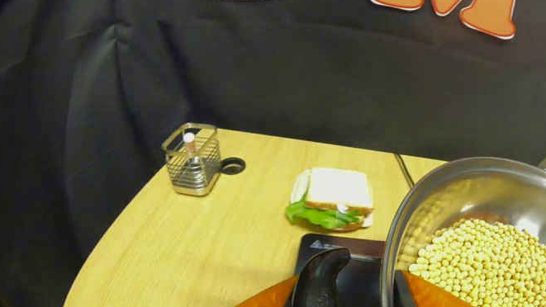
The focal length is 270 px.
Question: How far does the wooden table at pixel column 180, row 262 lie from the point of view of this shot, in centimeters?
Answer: 29.7 centimeters

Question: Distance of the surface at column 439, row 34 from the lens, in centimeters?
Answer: 41.8 centimeters

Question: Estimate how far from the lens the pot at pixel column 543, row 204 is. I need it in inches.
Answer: 5.3 inches

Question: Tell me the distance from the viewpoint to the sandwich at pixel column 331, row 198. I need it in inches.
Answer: 14.1 inches

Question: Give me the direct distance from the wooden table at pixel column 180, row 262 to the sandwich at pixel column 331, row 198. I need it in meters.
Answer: 0.230 meters

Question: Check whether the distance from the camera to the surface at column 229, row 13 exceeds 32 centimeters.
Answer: Yep

